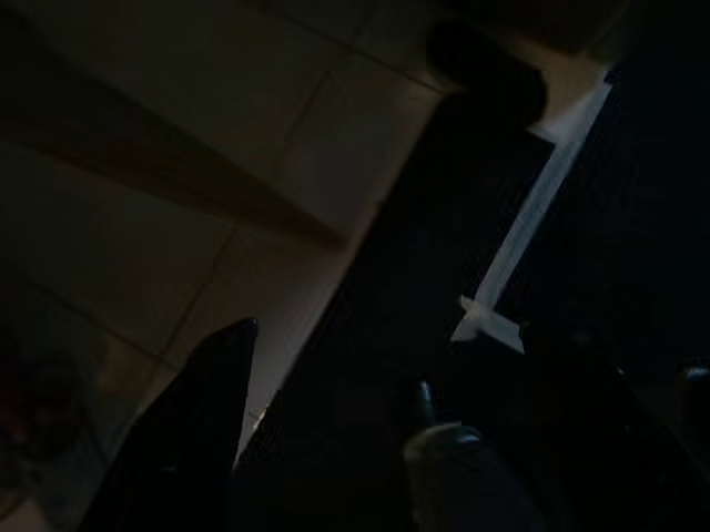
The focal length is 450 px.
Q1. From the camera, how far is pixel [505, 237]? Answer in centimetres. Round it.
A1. 65

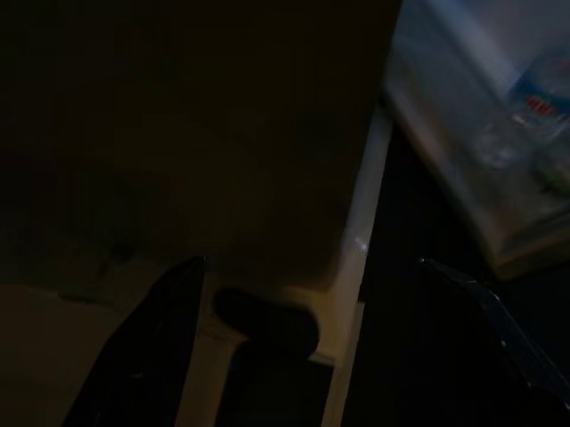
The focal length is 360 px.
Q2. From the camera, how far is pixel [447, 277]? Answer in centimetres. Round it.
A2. 9

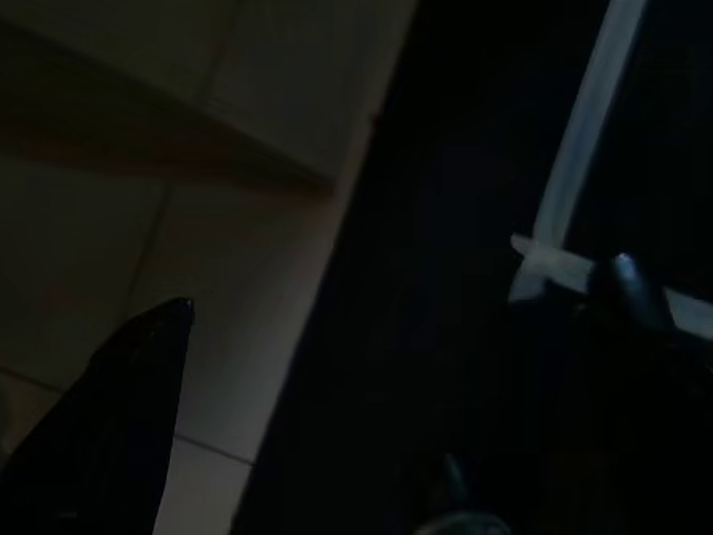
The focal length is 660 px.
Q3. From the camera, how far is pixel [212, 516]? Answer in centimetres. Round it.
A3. 64

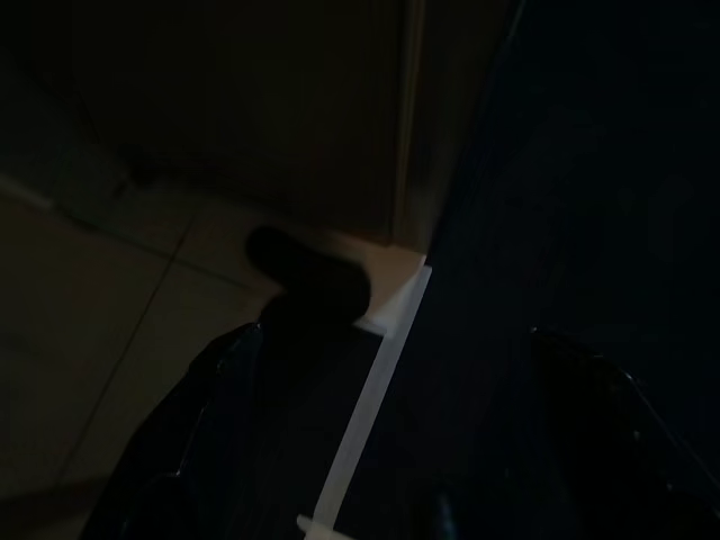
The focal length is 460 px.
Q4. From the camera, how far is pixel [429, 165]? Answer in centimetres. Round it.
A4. 45

